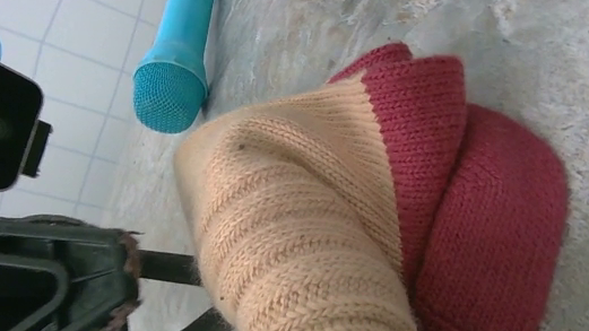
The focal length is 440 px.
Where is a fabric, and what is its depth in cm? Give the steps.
Pixel: (369, 198)
Edge pixels: (233, 323), (560, 166)
Size in the image = sqrt((560 - 233)^2 + (323 - 166)^2) = 363 px
Real size: about 7.0 cm
Distance from the camera = focal length * real size / size in the image = 440 * 7.0 / 363 = 8.5 cm
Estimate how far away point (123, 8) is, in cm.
66.1
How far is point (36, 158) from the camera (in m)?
0.167
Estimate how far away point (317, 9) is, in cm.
20.3
